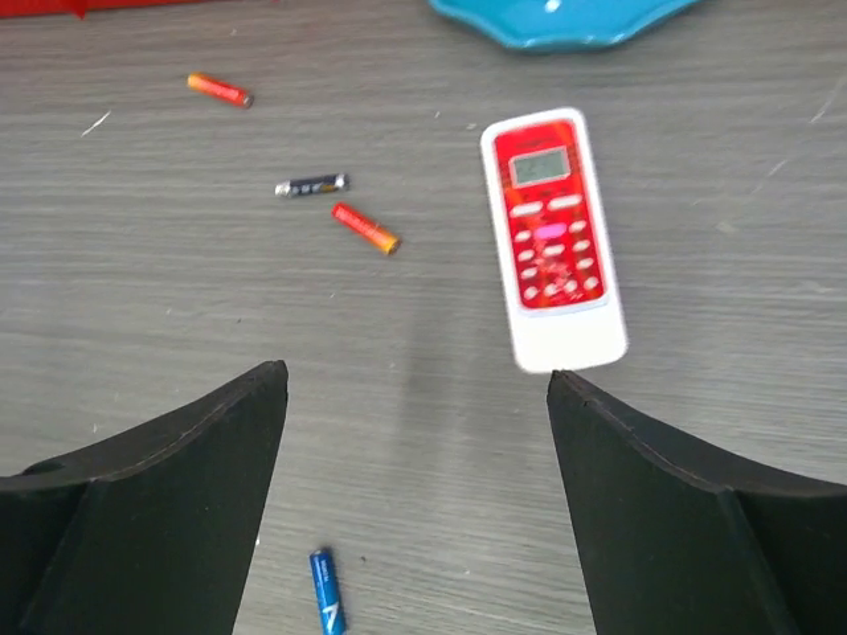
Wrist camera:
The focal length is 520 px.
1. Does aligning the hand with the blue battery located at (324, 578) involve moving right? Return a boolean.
False
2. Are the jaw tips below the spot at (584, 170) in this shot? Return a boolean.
True.
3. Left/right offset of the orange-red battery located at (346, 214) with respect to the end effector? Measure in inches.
1.6 inches to the left, approximately.
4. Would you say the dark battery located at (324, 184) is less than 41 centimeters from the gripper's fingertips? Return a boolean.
True
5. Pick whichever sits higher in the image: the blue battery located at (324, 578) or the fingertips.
The fingertips are higher in the image.
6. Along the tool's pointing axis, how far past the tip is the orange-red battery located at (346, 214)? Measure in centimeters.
About 14.0 centimeters, forward only.
